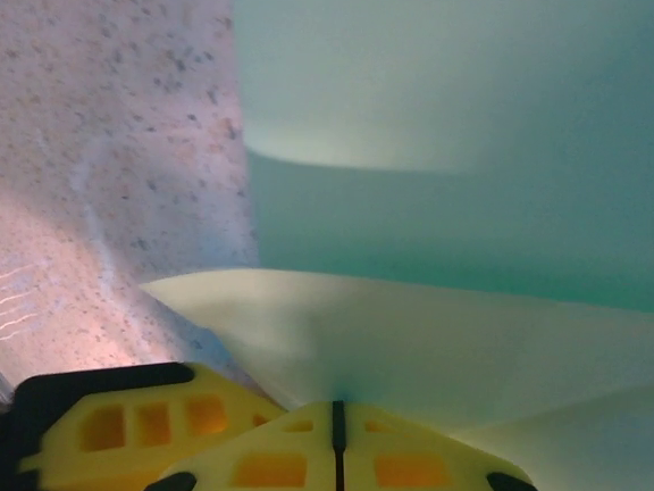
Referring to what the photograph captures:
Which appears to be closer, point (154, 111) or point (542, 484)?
point (542, 484)

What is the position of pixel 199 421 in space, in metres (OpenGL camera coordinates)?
(-0.032, -0.044, -0.111)

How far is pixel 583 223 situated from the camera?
0.196ft

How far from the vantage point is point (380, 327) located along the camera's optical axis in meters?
0.088

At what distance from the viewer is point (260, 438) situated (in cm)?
7.2

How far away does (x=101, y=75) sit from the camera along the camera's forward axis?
0.131 metres

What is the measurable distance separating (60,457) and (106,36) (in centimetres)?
10.6

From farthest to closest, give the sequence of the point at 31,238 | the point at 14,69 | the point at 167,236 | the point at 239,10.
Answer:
the point at 31,238 > the point at 14,69 > the point at 167,236 > the point at 239,10

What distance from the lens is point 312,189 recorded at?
9.1 centimetres

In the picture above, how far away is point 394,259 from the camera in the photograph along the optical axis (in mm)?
83

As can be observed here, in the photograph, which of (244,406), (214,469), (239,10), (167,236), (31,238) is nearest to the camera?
(214,469)

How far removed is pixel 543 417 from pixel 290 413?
44 mm

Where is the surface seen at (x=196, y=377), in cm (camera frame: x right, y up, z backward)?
(-3.4, -3.4, -11.5)

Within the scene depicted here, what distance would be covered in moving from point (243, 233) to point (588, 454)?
84mm

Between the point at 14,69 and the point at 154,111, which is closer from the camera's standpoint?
the point at 154,111

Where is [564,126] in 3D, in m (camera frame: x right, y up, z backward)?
(0.031, 0.015, -0.058)

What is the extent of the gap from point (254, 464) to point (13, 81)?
0.605 feet

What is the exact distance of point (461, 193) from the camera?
0.230 ft

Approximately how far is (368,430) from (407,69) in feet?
0.196

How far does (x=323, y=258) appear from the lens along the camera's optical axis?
0.313 ft

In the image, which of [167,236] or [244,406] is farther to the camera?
[167,236]

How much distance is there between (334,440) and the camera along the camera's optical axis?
71mm
